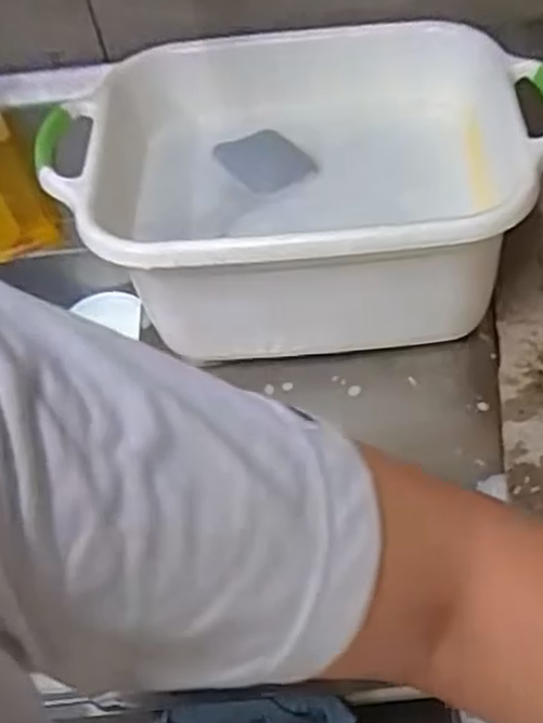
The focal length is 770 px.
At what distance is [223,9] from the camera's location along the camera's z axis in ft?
3.233

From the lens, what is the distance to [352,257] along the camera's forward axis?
68.2 centimetres

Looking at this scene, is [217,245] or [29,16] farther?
[29,16]

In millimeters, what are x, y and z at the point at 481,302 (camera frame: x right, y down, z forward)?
(203, -54, 750)

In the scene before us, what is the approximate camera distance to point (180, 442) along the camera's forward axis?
0.726ft

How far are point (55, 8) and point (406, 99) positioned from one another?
37.7 cm

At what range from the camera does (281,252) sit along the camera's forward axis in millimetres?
674

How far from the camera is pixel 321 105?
897mm

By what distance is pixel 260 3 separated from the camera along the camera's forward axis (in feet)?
3.126

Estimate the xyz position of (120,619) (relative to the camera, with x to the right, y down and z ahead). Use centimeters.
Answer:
(-4.2, 7.2, 21.0)

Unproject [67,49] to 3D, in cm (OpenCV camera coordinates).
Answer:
(-20.7, -31.6, 94.4)

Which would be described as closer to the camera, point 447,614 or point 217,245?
point 447,614

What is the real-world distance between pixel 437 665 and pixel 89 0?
865mm

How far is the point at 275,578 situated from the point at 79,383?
0.251ft

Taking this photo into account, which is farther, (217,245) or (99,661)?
(217,245)

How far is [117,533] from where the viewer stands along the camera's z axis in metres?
0.204

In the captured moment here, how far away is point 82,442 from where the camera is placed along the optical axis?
0.670 feet

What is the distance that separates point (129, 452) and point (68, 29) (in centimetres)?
83.5

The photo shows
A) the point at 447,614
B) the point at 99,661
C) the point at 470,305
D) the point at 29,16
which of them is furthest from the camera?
the point at 29,16

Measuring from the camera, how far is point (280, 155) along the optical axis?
86.9 centimetres

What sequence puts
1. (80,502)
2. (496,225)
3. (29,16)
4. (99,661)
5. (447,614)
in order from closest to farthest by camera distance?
(80,502), (99,661), (447,614), (496,225), (29,16)

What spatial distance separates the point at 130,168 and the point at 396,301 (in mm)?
316

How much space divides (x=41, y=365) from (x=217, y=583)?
0.074 m
